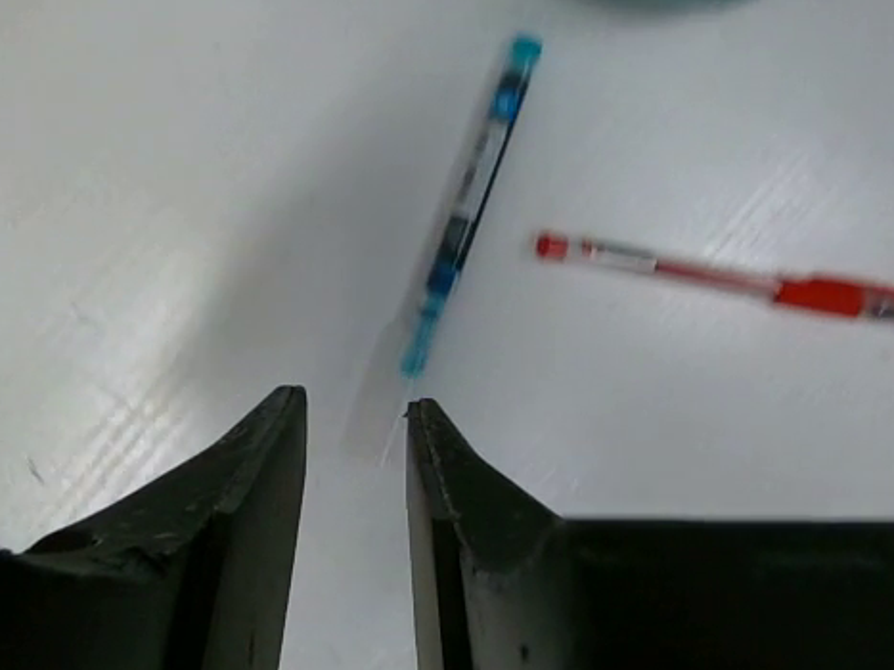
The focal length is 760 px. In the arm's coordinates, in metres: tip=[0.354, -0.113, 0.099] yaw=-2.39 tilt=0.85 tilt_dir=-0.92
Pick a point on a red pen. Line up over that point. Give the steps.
Red pen: pixel (839, 297)
Where the gripper would land: (331, 365)
Gap right in the picture ~ 0.176 m
Gap up in the picture ~ 0.023 m
Picture right, in the arm's axes = (cos(yaw), sin(yaw)) = (cos(-2.39), sin(-2.39)) = (-0.731, -0.683)
Picture up, in the arm's axes = (-sin(yaw), cos(yaw)) = (0.683, -0.731)
Move = gap right * picture right + gap up * picture up = 0.176 * (-0.731, -0.683) + 0.023 * (0.683, -0.731) = (-0.113, -0.137) m
Target = tip + move = (0.354, -0.113) + (-0.113, -0.137) = (0.241, -0.250) m
Distance to move = sqrt((-0.113)**2 + (-0.137)**2) = 0.178 m
Already lined up (within 0.02 m)? 0.178 >= 0.02, so no
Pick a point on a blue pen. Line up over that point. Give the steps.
Blue pen: pixel (525, 50)
Where the gripper would land: (331, 365)
Gap right in the picture ~ 0.060 m
Gap up in the picture ~ 0.100 m
Picture right, in the arm's axes = (cos(yaw), sin(yaw)) = (cos(-2.39), sin(-2.39)) = (-0.731, -0.683)
Picture up, in the arm's axes = (-sin(yaw), cos(yaw)) = (0.683, -0.731)
Move = gap right * picture right + gap up * picture up = 0.060 * (-0.731, -0.683) + 0.100 * (0.683, -0.731) = (0.024, -0.114) m
Target = tip + move = (0.354, -0.113) + (0.024, -0.114) = (0.378, -0.227) m
Distance to move = sqrt(0.024**2 + (-0.114)**2) = 0.116 m
Already lined up (within 0.02 m)? 0.116 >= 0.02, so no
